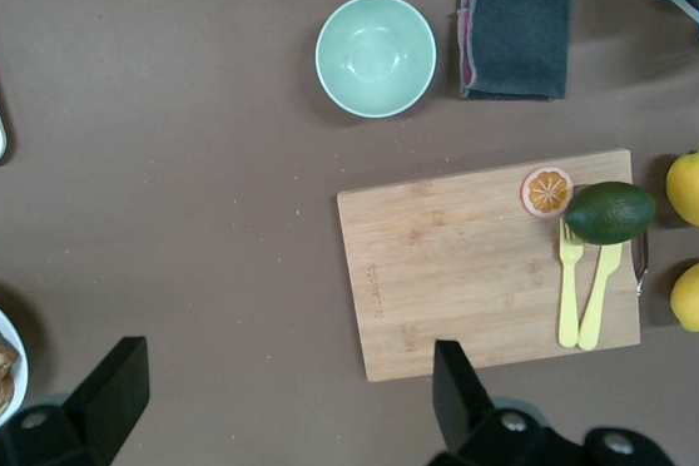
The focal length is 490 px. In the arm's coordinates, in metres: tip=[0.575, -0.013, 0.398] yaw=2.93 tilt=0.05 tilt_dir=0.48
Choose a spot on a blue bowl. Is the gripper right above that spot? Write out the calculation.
Blue bowl: pixel (376, 46)
Going straight down, the gripper lands at: (328, 174)
Offset right in the picture ≈ 0.054 m
Offset up in the picture ≈ 0.140 m
Picture right, in the arm's axes = (cos(yaw), sin(yaw)) = (cos(2.93), sin(2.93)) = (-0.978, 0.210)
Picture up, in the arm's axes = (-sin(yaw), cos(yaw)) = (-0.210, -0.978)
Move = offset right × picture right + offset up × picture up = 0.054 × (-0.978, 0.210) + 0.140 × (-0.210, -0.978) = (-0.082, -0.126) m
Goal = tip + move = (0.575, -0.013) + (-0.082, -0.126) = (0.493, -0.139) m
Length of the move = √((-0.082)² + (-0.126)²) = 0.150 m
Lined up (within 0.02 m)? 0.150 ≥ 0.02, so no
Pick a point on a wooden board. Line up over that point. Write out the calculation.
Wooden board: pixel (451, 261)
Going straight down, the gripper lands at: (328, 174)
Offset right in the picture ≈ 0.141 m
Offset up in the picture ≈ -0.101 m
Picture right, in the arm's axes = (cos(yaw), sin(yaw)) = (cos(2.93), sin(2.93)) = (-0.978, 0.210)
Picture up, in the arm's axes = (-sin(yaw), cos(yaw)) = (-0.210, -0.978)
Move = offset right × picture right + offset up × picture up = 0.141 × (-0.978, 0.210) + (-0.101) × (-0.210, -0.978) = (-0.117, 0.128) m
Goal = tip + move = (0.575, -0.013) + (-0.117, 0.128) = (0.458, 0.115) m
Length of the move = √((-0.117)² + 0.128²) = 0.173 m
Already lined up (within 0.02 m)? 0.173 ≥ 0.02, so no
